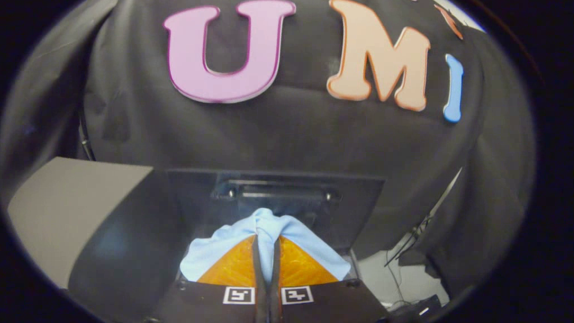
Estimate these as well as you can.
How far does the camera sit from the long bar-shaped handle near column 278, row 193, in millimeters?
261mm

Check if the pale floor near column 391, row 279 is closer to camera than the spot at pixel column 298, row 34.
No

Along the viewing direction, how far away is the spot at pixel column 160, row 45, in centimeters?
27.8cm

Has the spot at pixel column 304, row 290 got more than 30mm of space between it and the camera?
Yes

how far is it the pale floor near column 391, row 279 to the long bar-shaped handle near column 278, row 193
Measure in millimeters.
1178mm

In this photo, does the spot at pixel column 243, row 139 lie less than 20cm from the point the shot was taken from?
No

